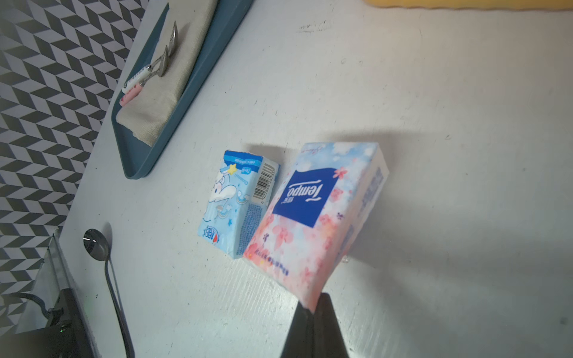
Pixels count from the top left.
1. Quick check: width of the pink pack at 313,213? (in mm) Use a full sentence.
The physical width of the pink pack at 313,213 comes out to 45 mm.
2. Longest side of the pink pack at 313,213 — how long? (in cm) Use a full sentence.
At its longest, the pink pack at 313,213 measures roughly 7 cm.
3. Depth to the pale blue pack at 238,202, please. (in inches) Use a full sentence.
The depth of the pale blue pack at 238,202 is 6 in.
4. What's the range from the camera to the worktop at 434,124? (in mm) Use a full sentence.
In camera coordinates, the worktop at 434,124 has a depth of 119 mm.
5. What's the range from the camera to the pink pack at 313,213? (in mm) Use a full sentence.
The camera sees the pink pack at 313,213 at a depth of 86 mm.
